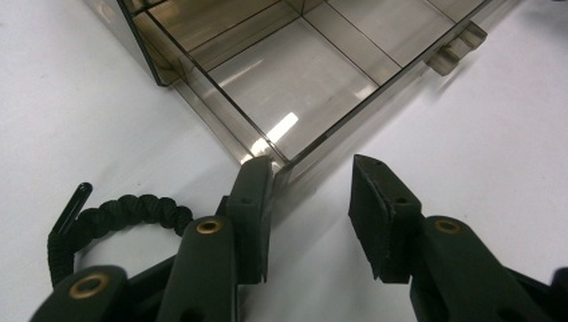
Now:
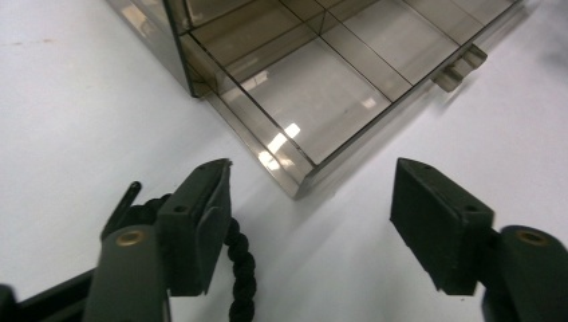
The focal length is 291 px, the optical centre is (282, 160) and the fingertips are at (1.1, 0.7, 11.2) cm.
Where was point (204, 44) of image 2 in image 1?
[164, 25]
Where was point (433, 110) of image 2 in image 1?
[427, 96]
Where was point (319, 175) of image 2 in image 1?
[296, 170]
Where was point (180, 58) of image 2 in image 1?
[136, 41]
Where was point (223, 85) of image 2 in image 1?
[192, 72]
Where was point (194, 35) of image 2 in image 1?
[153, 14]
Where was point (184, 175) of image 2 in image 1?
[149, 172]
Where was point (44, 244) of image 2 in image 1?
out of view
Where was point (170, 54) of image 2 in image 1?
[129, 37]
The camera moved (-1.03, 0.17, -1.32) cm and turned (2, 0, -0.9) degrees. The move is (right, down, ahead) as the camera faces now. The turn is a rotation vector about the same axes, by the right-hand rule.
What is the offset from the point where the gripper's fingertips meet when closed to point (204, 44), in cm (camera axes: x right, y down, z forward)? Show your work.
Same point in image 1: (164, 25)
Lens distortion: small
With the camera's turn undone = (164, 25) rotated by (-2, 0, 0.9) degrees = (168, 35)
Shift in x = 168 - 204 = -36 px
Pixels from centre = 168 - 282 = -114 px
Depth = (focal length * move right - pixels from centre * move ahead) / shift = (291 * (-1.03) - (-114) * (-1.32)) / (-36) = (-299.73 - 150.48) / (-36) = -450.21 / (-36) = 12.5 cm
Right of the camera = (x - centre x) * depth / focal length = (204 - 282) * 12.5 / 291 = -3.4 cm
Down from the camera = (y - centre y) * depth / focal length = (44 - 160) * 12.5 / 291 = -5.0 cm
From the fingertips = (right, down, depth) - fingertips = (-3.4, -5.0, 12.5) - (1.1, 0.7, 11.2) = (-4.5, -5.7, 1.3) cm
Would closing now pinch that exact spot? no
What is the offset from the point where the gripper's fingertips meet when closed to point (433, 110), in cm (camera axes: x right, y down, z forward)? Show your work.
Same point in image 1: (427, 96)
Lens distortion: small
With the camera's turn undone = (427, 96) rotated by (-2, 0, 0.9) degrees = (427, 109)
Shift in x = 427 - 433 = -6 px, too small to triangulate
Depth by eye ≈ 16.1 cm
Right of the camera = (x - centre x) * depth / focal length = (433 - 282) * 16.1 / 291 = 8.4 cm
Down from the camera = (y - centre y) * depth / focal length = (110 - 160) * 16.1 / 291 = -2.8 cm
From the fingertips = (right, down, depth) - fingertips = (8.4, -2.8, 16.1) - (1.1, 0.7, 11.2) = (7.3, -3.5, 4.9) cm
Would closing now pinch that exact spot? no
